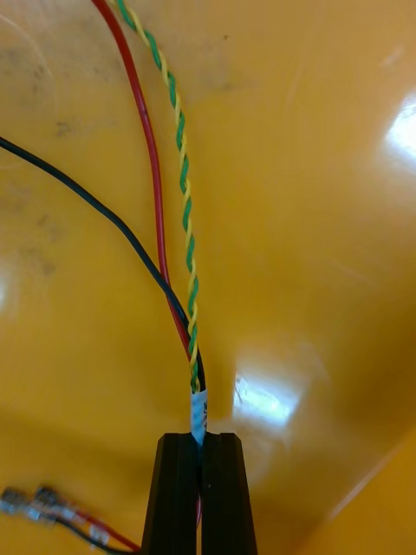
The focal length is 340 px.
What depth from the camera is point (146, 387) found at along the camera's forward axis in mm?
107

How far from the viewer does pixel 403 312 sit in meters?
0.095

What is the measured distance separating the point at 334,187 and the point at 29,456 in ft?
0.432

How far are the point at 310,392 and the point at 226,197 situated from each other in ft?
0.218

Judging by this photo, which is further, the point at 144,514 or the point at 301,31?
the point at 144,514

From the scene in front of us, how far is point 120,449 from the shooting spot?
0.118m

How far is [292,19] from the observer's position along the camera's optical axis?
0.070 meters

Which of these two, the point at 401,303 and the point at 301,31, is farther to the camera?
the point at 401,303

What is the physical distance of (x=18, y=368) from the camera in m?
0.105

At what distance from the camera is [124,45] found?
7.2 cm

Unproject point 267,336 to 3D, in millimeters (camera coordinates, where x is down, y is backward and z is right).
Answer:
(17, -99, 19)

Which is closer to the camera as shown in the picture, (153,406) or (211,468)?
(211,468)

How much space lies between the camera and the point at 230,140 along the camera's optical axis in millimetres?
79

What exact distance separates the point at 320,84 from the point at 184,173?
3.6cm

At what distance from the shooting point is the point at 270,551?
0.139 meters

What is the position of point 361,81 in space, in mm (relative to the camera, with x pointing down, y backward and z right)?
(-43, -74, 35)

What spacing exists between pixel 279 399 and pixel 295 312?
31mm
